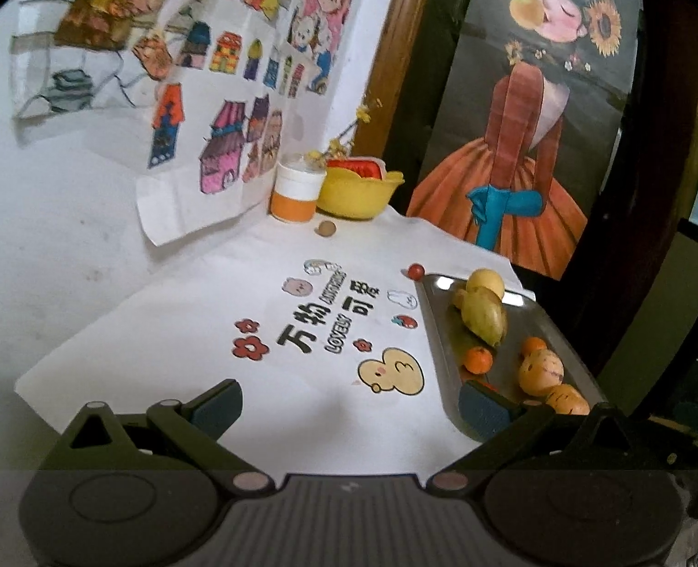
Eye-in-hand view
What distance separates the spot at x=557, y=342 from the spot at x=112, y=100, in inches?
About 21.8 in.
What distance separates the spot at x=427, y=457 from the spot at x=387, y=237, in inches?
About 18.0 in.
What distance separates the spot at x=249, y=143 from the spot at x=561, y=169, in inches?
About 37.0 in.
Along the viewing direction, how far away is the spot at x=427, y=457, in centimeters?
About 21.5 cm.
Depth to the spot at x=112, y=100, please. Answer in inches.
About 7.2 in.
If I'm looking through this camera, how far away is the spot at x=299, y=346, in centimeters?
About 29.3 cm.
